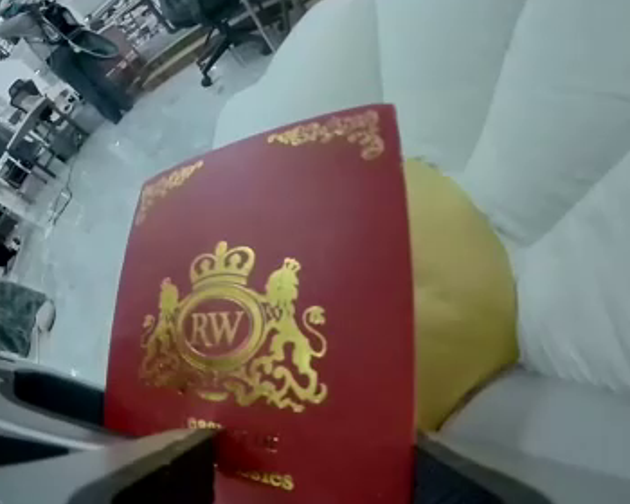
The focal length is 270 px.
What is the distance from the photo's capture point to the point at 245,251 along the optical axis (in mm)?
106

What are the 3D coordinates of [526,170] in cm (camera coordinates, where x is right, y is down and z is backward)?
(19.1, -8.0, -21.3)

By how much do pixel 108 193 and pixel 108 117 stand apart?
137.2cm

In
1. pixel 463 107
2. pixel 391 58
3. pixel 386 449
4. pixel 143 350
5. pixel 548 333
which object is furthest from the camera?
pixel 391 58

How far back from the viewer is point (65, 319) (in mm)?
904

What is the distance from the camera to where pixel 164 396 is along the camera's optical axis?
96 mm

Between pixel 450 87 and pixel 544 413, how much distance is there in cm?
32.7

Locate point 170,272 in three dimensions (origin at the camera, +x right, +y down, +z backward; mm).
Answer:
(-66, 8, -115)

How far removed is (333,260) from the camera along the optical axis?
9.4cm

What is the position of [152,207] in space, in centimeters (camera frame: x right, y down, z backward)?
(-8.6, -2.6, -13.3)

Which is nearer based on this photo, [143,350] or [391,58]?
[143,350]

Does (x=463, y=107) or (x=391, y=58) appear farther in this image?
(x=391, y=58)

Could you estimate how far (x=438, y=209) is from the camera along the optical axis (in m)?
0.27

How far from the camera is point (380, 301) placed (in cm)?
8.3

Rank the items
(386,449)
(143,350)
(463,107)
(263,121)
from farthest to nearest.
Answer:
1. (263,121)
2. (463,107)
3. (143,350)
4. (386,449)

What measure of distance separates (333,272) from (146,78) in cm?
294.6

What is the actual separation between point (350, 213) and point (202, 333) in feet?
0.24

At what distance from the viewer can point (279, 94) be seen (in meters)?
0.39

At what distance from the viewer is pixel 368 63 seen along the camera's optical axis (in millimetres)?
340

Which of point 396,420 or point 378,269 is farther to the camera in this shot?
point 378,269

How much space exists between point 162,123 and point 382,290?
5.780 ft

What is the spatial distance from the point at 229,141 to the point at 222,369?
442mm

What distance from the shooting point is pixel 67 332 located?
0.86 meters
